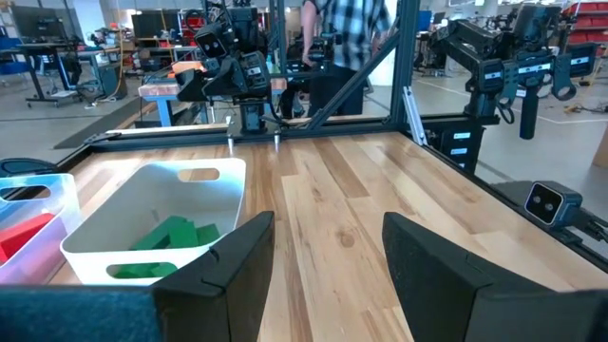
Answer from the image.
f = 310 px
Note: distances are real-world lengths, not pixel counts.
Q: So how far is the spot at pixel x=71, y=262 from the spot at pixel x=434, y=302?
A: 29 cm
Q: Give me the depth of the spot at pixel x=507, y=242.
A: 37 cm
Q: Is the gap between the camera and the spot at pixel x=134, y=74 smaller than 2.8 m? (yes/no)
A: no
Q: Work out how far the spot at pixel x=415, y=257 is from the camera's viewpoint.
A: 8 cm
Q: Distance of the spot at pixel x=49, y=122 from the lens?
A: 373 cm
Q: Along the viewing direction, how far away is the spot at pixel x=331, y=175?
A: 56 cm
